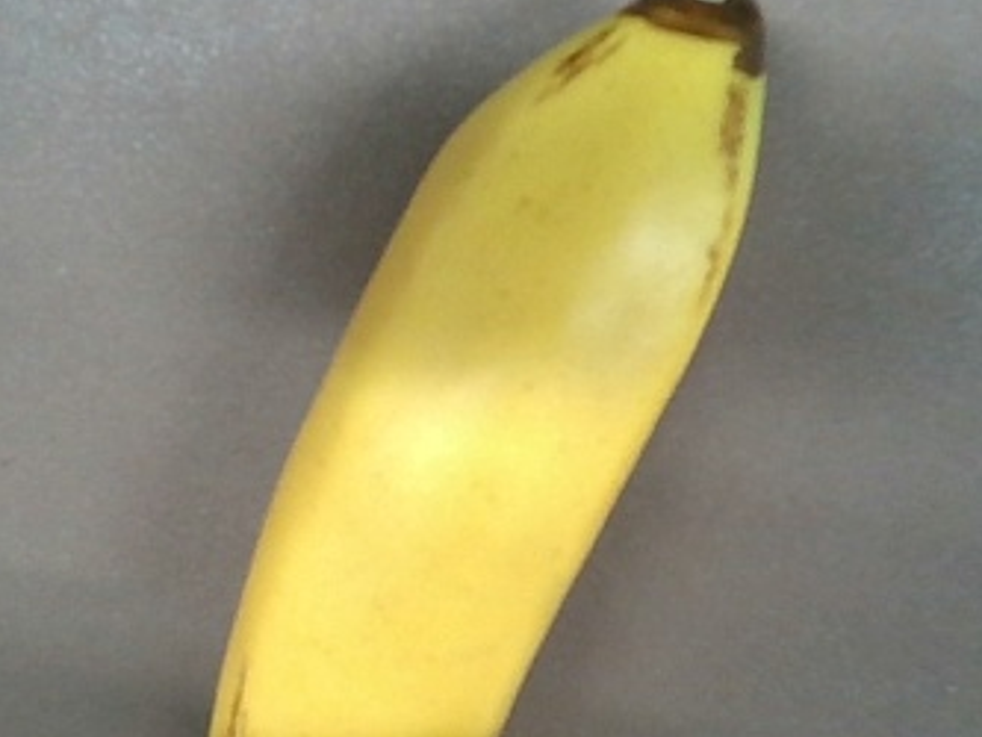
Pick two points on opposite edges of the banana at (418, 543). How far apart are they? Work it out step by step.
Actual size ≈ 3.6 cm
Endpoints: (274, 495), (565, 592)
Apparent size = √((565 − 274)² + (592 − 495)²) = 307 px
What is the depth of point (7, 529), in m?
0.166
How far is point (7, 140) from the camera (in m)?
0.149
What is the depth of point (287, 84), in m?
0.145
